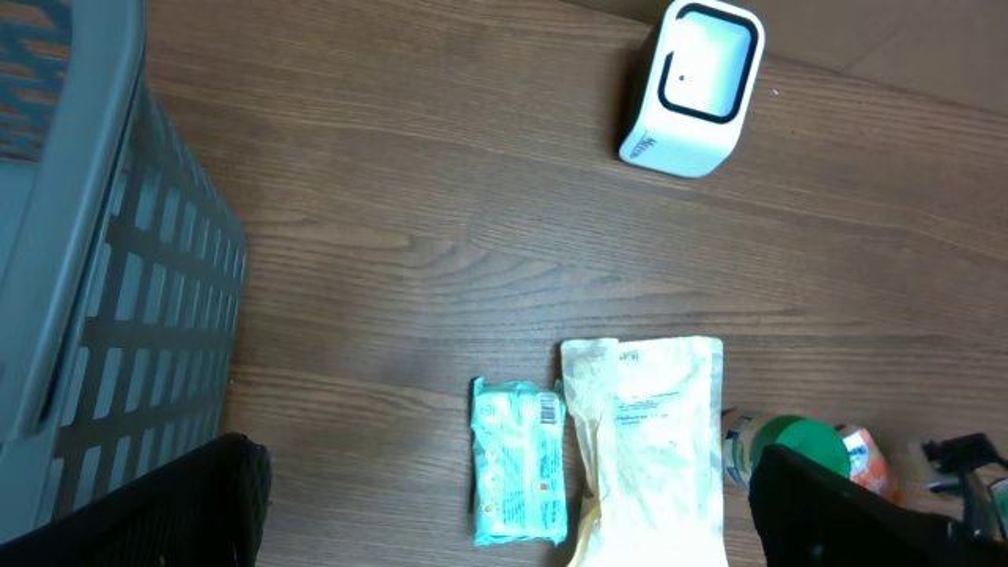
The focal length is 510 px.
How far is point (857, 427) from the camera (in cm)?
46.4
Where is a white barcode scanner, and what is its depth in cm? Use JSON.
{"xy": [701, 52], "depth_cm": 41.4}
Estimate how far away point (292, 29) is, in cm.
44.0
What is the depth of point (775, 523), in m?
0.088
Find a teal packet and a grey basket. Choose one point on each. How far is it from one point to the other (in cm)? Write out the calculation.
Teal packet: pixel (520, 410), depth: about 40.3 cm
Grey basket: pixel (123, 238), depth: about 18.3 cm
Difference in the image plane: about 18.9 cm
Depth difference = 40.3 - 18.3 = 22.0 cm
Total distance = sqrt(difference in the image plane^2 + depth difference^2) = sqrt(18.9^2 + 22.0^2) = 29.0 cm
